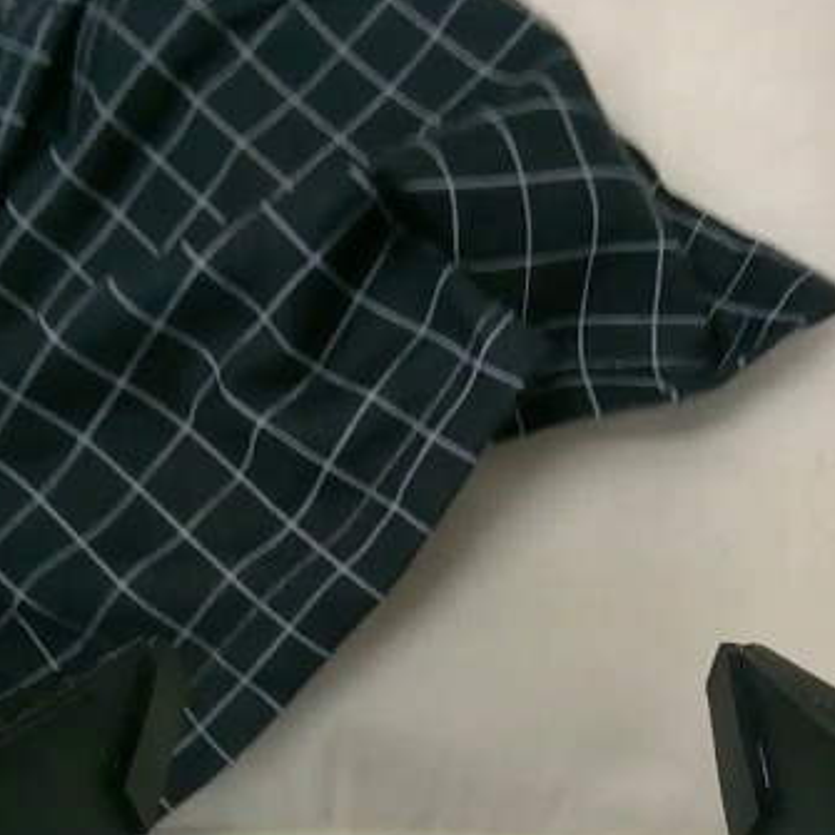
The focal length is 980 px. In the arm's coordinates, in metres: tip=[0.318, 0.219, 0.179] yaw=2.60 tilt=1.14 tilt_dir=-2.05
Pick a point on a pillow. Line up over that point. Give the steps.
Pillow: at (519, 699)
Spot straight below the gripper: (508, 722)
Offset right in the picture: about 0.002 m
Offset up in the picture: about 0.006 m
Picture right, in the arm's axes = (cos(yaw), sin(yaw)) = (cos(2.60), sin(2.60)) = (-0.857, 0.516)
Picture up, in the arm's axes = (-sin(yaw), cos(yaw)) = (-0.516, -0.857)
Move = offset right * picture right + offset up * picture up = 0.002 * (-0.857, 0.516) + 0.006 * (-0.516, -0.857) = (-0.005, -0.004) m
Target = tip + move = (0.318, 0.219) + (-0.005, -0.004) = (0.313, 0.215) m
Distance to move = sqrt((-0.005)^2 + (-0.004)^2) = 0.006 m
Lined up before the move (within 0.02 m)? 0.006 < 0.02, so yes
